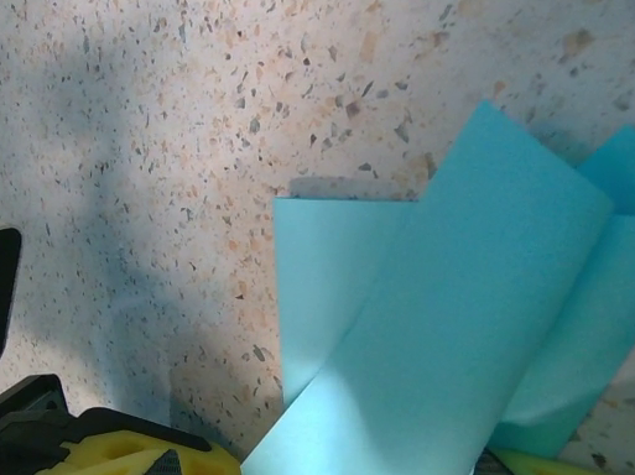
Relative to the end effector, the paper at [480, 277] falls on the right.
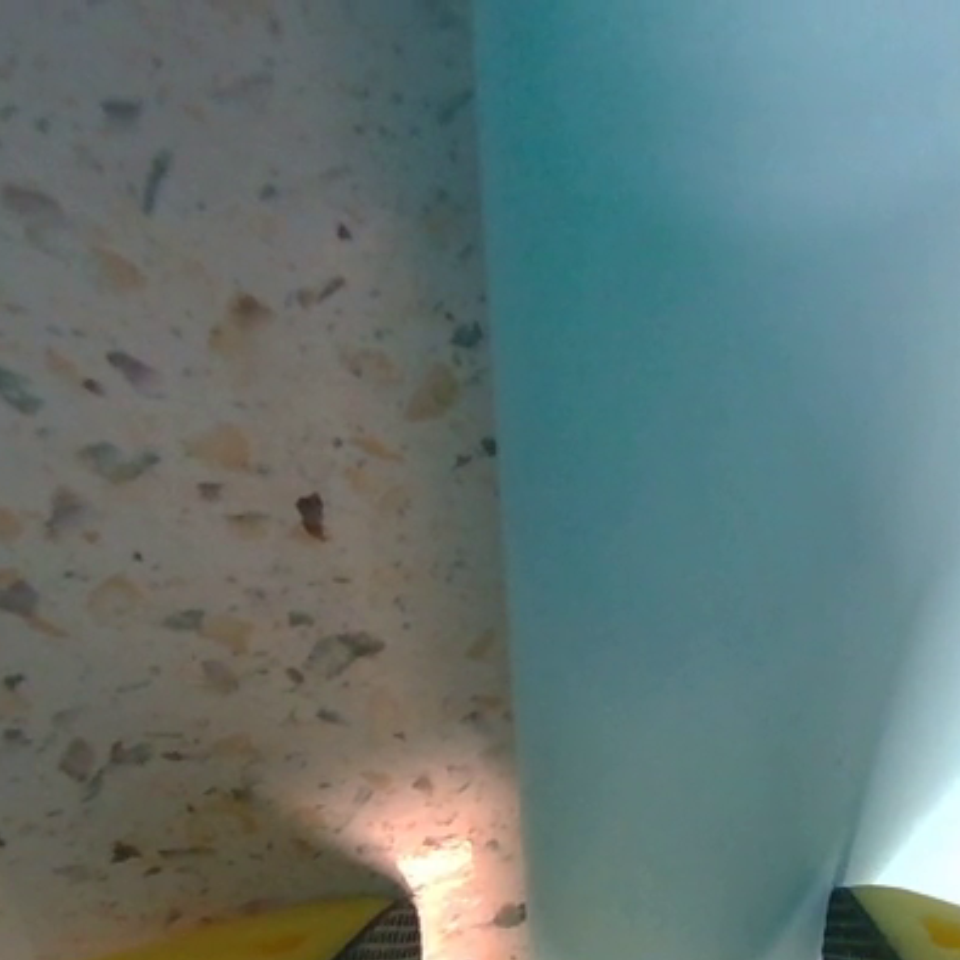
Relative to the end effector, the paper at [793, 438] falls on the right.
